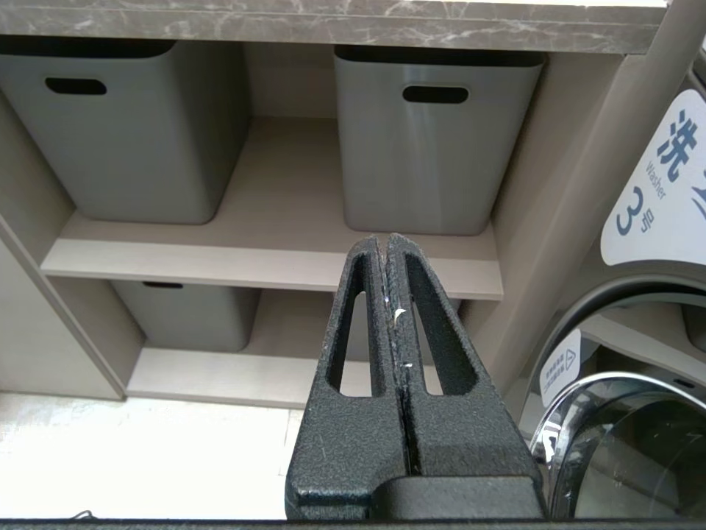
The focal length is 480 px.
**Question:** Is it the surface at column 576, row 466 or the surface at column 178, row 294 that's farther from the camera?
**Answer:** the surface at column 178, row 294

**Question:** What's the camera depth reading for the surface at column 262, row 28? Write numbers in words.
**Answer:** thirty-nine centimetres

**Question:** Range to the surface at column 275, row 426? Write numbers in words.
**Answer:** one hundred two centimetres

